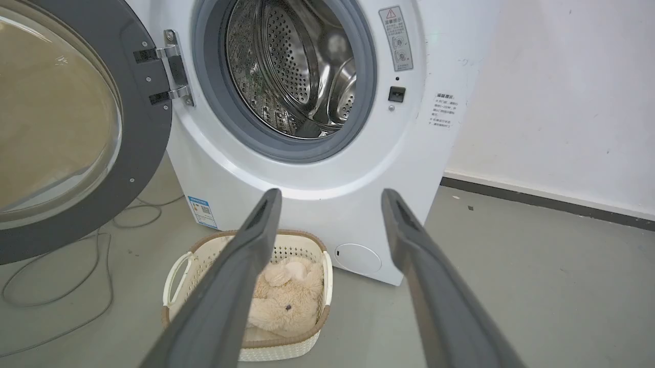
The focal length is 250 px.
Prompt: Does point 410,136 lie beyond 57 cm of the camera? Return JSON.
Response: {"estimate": false}

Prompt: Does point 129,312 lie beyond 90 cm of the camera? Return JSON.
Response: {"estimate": false}

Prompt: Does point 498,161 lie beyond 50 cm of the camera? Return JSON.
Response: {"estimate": true}

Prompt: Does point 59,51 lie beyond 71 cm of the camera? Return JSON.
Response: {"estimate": false}

